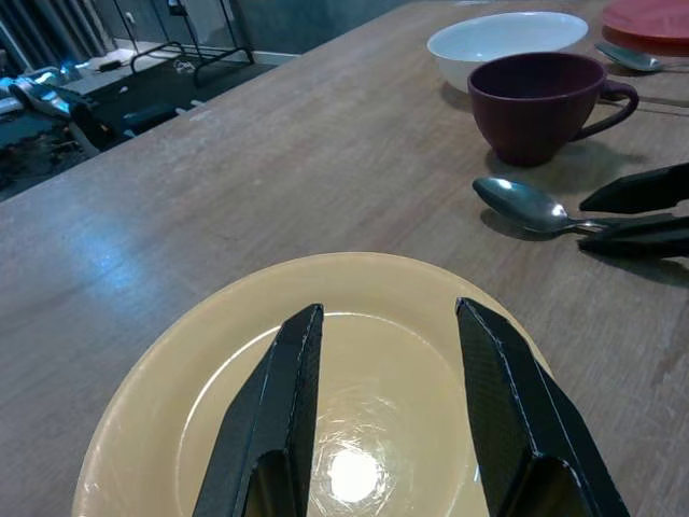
### Where along the depth axis is the spot at pixel (x=379, y=42), counting from the camera?
25.2 inches.

### the depth at the spot at pixel (x=132, y=448)?
7.8 inches.

### The spot at pixel (x=649, y=154) is how far from the camera?
12.3 inches.

### Estimate the camera's range to the spot at pixel (x=291, y=242).
12.4 inches.

